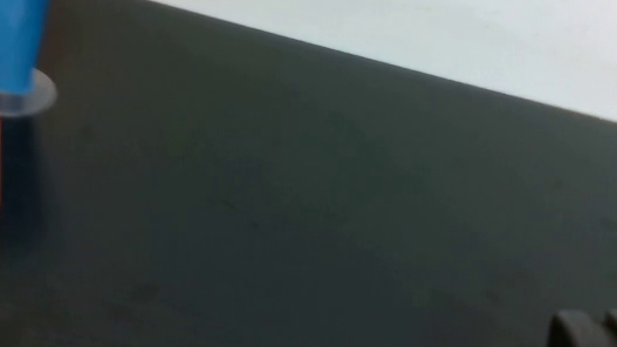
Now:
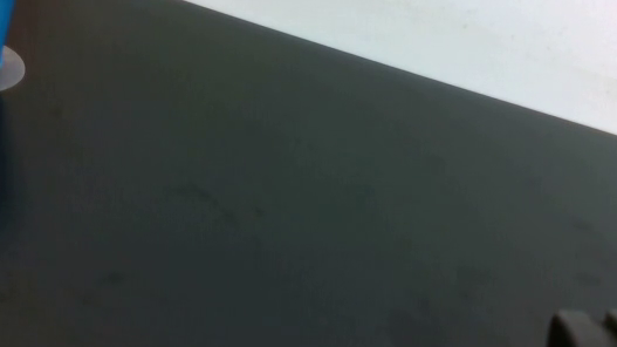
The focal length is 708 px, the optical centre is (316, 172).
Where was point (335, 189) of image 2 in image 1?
[360, 196]
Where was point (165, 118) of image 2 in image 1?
[191, 133]
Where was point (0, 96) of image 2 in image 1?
[31, 118]
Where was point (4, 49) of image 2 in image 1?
[34, 72]
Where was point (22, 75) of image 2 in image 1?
[53, 96]
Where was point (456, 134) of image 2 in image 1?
[481, 135]
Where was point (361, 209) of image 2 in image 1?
[386, 215]
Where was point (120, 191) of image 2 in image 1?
[148, 206]
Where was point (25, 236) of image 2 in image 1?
[58, 253]
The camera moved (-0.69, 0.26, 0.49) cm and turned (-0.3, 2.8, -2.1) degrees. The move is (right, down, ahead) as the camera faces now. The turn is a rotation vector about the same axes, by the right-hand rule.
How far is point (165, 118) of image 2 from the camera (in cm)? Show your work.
In image 1: (191, 133)
Lens distortion: small
With the camera's turn undone = (191, 133) rotated by (0.3, -2.8, 2.1) degrees = (157, 124)
Shift in x = 157 − 165 = -8 px, too small to triangulate
Depth by eye ≈ 44.6 cm
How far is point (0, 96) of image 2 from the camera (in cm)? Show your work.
In image 1: (31, 118)
Lens distortion: small
With the camera's turn undone = (31, 118) rotated by (0.3, -2.8, 2.1) degrees = (-8, 102)
Shift in x = -8 − 0 = -8 px, too small to triangulate
Depth by eye ≈ 40.8 cm
